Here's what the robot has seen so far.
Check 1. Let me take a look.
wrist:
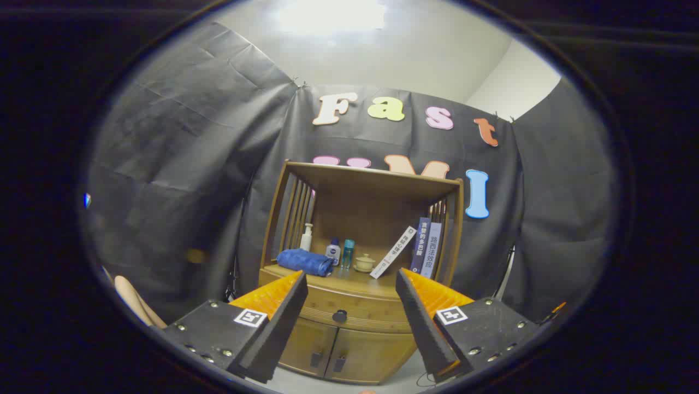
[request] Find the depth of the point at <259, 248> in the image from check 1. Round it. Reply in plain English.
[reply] Close to 79 cm.
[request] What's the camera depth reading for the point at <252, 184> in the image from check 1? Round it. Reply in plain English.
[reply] Somewhere near 89 cm.
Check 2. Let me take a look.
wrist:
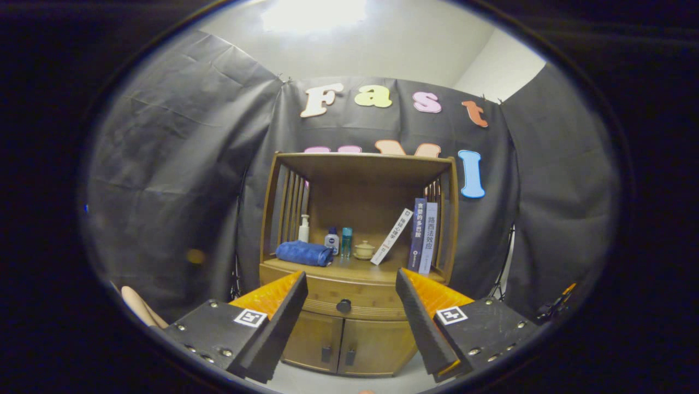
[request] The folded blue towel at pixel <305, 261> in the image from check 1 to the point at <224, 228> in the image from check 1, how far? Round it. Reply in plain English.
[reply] About 57 cm apart.
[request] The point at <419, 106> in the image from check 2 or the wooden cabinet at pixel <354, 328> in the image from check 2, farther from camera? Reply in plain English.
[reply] Probably the point at <419, 106> in the image from check 2.
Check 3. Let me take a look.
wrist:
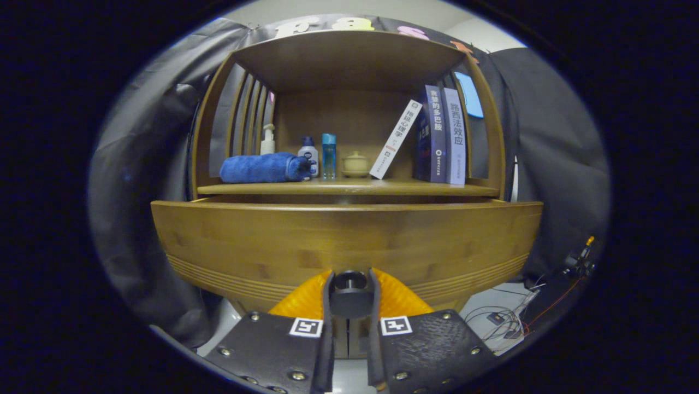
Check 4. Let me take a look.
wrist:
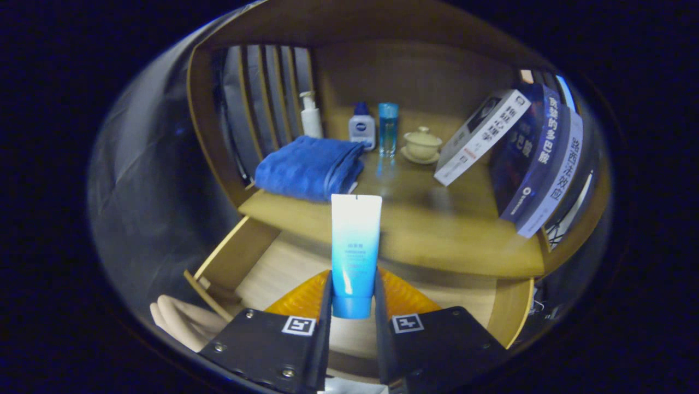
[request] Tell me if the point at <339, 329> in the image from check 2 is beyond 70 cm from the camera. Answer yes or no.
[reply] no
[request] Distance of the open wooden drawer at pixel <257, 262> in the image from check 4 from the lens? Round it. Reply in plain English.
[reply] 31 cm.
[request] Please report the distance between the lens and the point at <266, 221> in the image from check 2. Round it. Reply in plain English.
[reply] 47 cm, roughly.
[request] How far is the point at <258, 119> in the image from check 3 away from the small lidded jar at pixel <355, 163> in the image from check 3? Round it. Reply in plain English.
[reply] They're about 34 cm apart.
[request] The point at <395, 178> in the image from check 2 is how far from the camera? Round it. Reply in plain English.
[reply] Roughly 67 cm from the viewpoint.
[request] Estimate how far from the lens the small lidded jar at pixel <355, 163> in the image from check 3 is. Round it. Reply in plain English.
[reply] I'd estimate 46 cm.
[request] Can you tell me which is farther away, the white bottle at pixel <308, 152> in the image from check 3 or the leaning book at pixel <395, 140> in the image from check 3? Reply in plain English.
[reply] It would be the white bottle.
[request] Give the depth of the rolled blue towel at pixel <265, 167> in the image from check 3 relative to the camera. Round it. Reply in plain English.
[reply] Estimated at 28 cm.
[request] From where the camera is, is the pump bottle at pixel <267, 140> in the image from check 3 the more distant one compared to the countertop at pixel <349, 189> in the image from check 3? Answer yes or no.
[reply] yes
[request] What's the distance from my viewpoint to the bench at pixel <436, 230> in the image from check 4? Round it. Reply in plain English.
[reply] Depth: 22 cm.
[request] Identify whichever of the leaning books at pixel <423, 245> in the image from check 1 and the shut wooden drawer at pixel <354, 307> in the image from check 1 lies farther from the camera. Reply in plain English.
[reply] The leaning books is the more distant one.
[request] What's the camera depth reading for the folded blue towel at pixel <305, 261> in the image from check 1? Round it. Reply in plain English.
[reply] Depth: 52 cm.
